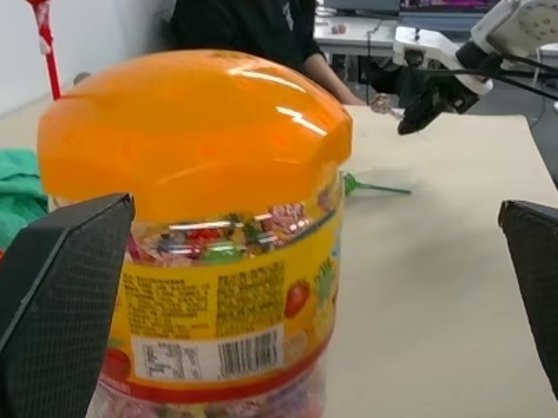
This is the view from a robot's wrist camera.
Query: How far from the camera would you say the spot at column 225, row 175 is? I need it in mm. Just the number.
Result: 187
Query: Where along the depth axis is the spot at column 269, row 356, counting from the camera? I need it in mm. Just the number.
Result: 224
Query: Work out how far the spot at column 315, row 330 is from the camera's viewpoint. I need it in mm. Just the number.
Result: 233
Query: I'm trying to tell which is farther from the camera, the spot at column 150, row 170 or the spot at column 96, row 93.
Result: spot at column 96, row 93
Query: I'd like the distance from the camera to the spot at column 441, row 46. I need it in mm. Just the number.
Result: 511
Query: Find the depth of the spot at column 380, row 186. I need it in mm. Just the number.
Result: 592
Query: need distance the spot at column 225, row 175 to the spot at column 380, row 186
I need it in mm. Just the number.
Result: 425
